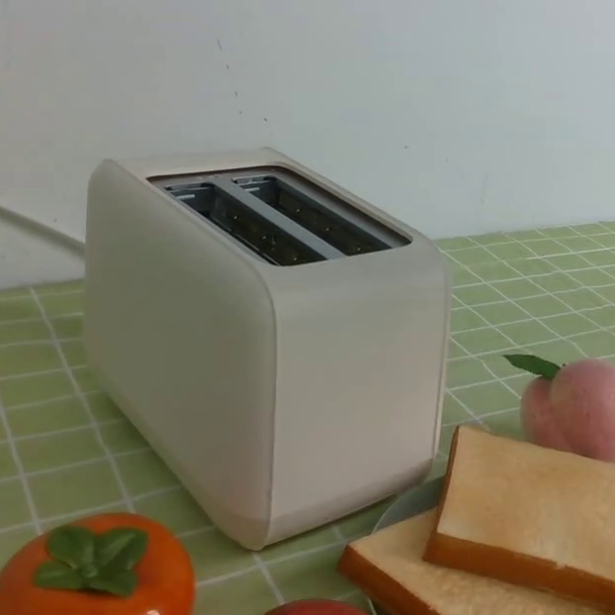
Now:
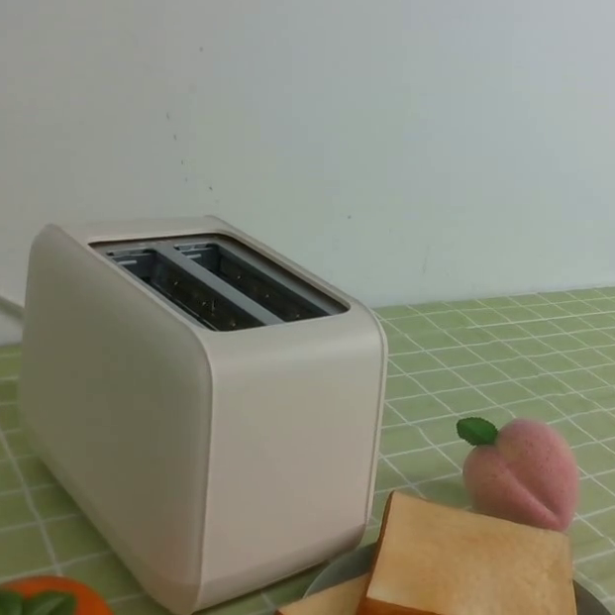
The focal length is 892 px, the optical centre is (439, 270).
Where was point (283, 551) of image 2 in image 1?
[351, 486]
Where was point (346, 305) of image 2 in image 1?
[408, 237]
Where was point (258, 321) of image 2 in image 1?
[320, 255]
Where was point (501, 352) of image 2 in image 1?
[563, 282]
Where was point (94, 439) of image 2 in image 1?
[160, 375]
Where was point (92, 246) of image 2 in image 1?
[150, 180]
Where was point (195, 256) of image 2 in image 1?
[253, 189]
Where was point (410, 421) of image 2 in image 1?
[473, 354]
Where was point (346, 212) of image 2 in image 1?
[402, 142]
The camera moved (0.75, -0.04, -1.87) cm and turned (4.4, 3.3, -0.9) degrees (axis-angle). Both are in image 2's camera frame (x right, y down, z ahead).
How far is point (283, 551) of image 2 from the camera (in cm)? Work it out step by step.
Same point in image 1: (351, 486)
Lens distortion: small
With the camera's turn undone = (351, 486) rotated by (-4.4, -3.3, 0.9) degrees = (292, 560)
Disparity in x = 292 − 283 = 9 px, too small to triangulate
Depth ≈ 48.4 cm
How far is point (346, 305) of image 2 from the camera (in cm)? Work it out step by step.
Same point in image 1: (408, 237)
Lens distortion: small
With the camera's turn undone = (408, 237) rotated by (-4.4, -3.3, 0.9) degrees = (356, 305)
Disparity in x = 356 − 346 = 10 px
Pixels from centre = 356 − 439 = -83 px
Depth = (focal length × move right − pixels from centre × move ahead) / disparity = (892 × 0.75 − (-83) × (-1.87)) / 10 = (669 − 155.21) / 10 = 513.79 / 10 = 51.4 cm
